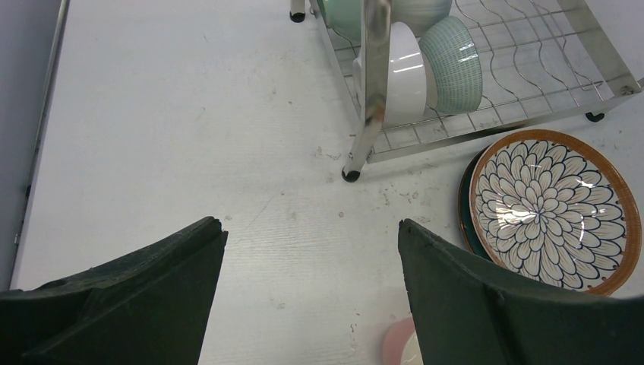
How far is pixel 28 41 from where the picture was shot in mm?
435

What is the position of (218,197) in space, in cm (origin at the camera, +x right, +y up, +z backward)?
(-12.4, -1.3, -40.1)

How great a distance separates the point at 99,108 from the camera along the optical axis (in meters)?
0.42

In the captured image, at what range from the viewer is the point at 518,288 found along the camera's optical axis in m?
0.07

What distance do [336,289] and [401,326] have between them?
0.266ft

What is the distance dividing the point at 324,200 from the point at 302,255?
73 mm

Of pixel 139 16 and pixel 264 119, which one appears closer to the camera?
pixel 264 119

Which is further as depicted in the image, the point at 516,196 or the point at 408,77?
the point at 516,196

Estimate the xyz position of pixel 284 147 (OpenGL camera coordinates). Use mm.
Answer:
(-46, 51, -427)

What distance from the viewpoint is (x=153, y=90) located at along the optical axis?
17.28 inches

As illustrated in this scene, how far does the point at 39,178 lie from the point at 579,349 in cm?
51.2

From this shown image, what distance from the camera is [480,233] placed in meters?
0.36

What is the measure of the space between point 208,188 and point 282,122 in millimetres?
129

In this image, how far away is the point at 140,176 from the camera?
402 millimetres

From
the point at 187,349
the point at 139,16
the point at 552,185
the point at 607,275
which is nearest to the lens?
the point at 187,349

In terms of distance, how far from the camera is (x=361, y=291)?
380mm

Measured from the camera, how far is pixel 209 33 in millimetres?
473
